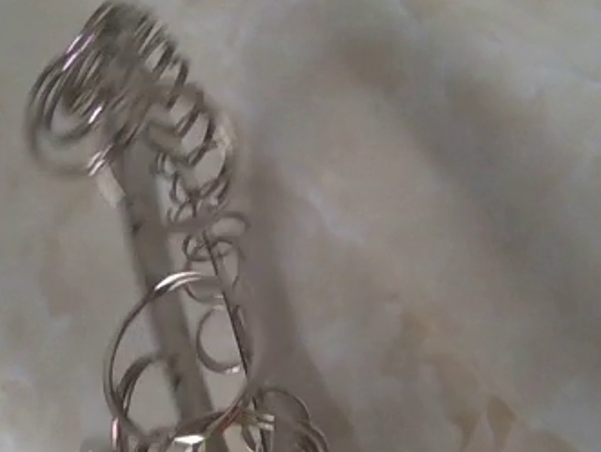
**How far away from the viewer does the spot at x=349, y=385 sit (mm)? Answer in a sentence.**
The spot at x=349, y=385 sits 220 mm from the camera.

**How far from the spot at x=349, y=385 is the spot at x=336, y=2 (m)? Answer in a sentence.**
Measured point to point, the spot at x=336, y=2 and the spot at x=349, y=385 are 0.134 m apart.

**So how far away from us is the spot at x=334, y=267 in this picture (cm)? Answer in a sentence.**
The spot at x=334, y=267 lies at roughly 23.2 cm from the camera.

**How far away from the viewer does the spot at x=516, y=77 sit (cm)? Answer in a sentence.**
In camera coordinates, the spot at x=516, y=77 has a depth of 24.2 cm.

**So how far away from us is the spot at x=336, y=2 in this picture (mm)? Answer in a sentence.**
The depth of the spot at x=336, y=2 is 260 mm.

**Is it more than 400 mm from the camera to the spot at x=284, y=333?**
No

